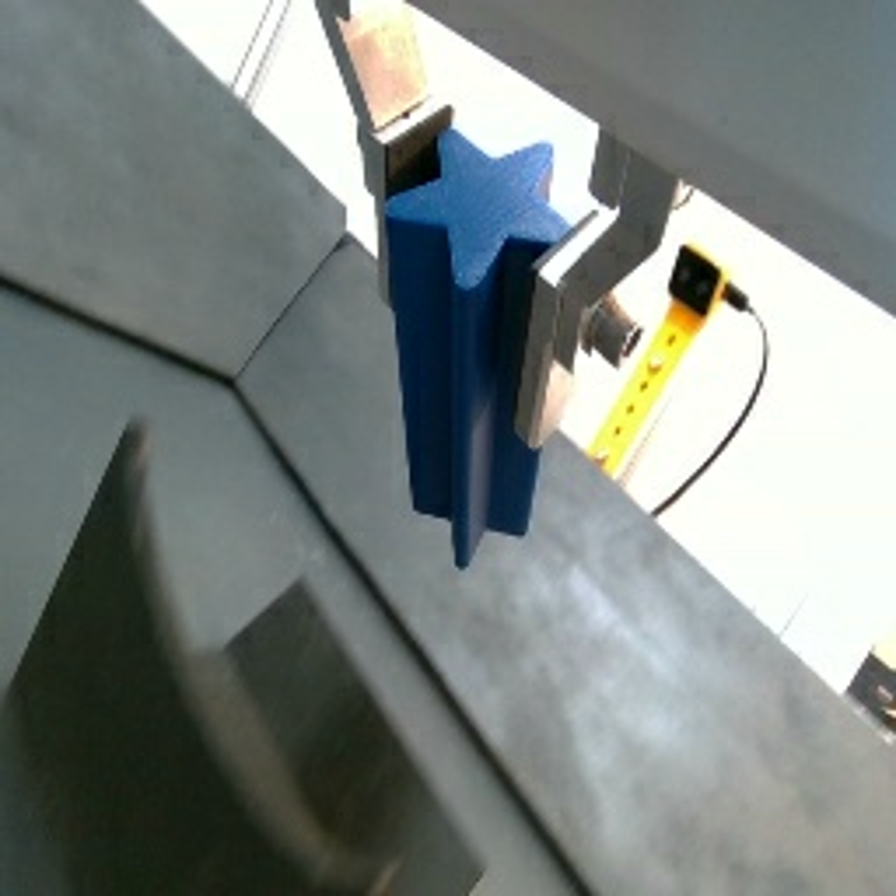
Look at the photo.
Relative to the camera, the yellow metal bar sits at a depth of 515 mm.
